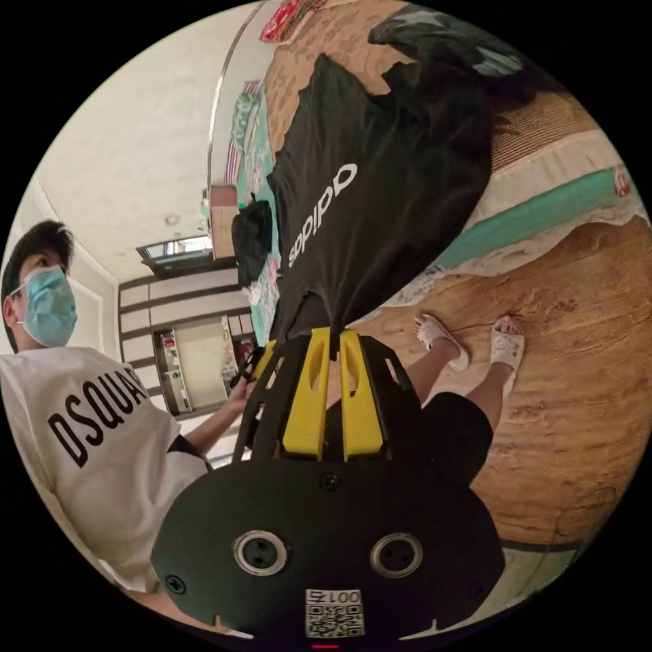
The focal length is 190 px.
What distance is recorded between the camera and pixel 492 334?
20.87 inches

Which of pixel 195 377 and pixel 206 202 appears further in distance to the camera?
pixel 195 377

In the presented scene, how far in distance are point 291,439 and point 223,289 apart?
373.3cm

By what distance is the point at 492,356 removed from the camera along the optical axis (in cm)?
51.5

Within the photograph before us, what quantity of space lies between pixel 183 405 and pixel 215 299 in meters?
2.059

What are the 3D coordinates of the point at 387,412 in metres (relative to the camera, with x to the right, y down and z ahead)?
(0.023, 0.031, 0.069)

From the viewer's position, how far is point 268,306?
82.6 cm

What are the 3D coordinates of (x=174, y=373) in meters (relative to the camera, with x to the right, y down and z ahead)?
(-2.856, 0.744, 2.807)

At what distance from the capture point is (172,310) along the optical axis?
2702mm

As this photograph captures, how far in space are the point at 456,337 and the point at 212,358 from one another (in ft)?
12.204

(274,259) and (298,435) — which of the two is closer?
(298,435)

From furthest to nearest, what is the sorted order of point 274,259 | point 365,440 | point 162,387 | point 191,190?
point 162,387 → point 191,190 → point 274,259 → point 365,440

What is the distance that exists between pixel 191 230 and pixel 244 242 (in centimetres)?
211.7

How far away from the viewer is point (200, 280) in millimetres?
2977

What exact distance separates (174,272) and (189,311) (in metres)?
0.853

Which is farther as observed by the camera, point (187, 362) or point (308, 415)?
point (187, 362)

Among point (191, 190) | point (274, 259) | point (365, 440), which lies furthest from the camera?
point (191, 190)

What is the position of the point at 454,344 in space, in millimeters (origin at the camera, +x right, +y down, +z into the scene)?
(479, 45, 638)

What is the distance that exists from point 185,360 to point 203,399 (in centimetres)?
80.0

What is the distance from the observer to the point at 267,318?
0.910 metres

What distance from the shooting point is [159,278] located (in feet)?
8.602

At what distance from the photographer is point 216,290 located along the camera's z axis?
10.170 ft

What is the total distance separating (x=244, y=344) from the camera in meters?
3.380
